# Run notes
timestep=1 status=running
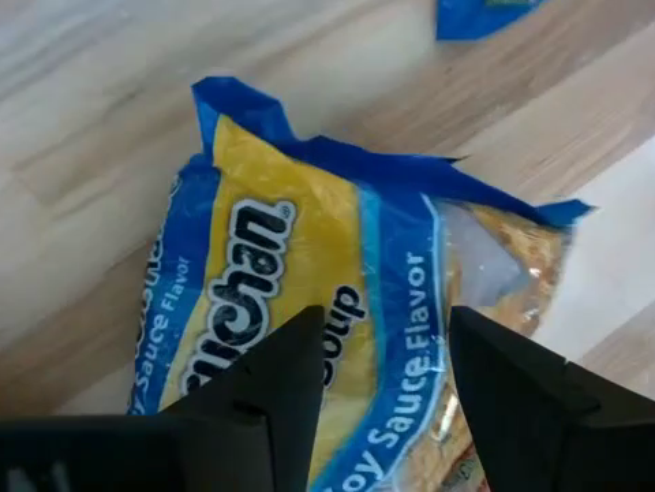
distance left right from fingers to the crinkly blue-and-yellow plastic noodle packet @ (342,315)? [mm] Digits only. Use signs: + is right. -11
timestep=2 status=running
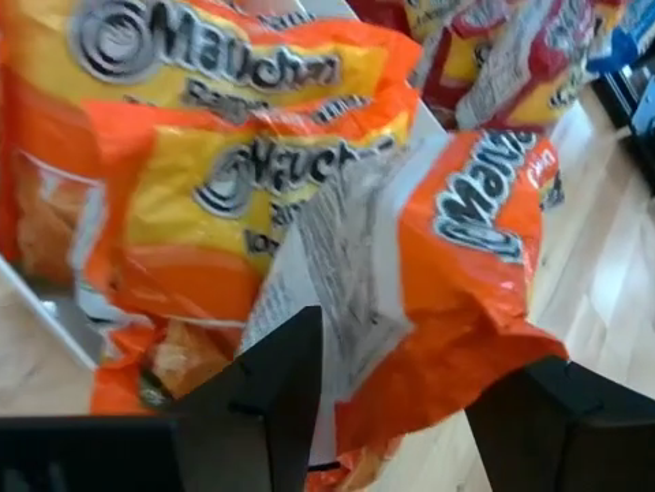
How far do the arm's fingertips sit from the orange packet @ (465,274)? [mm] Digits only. 37
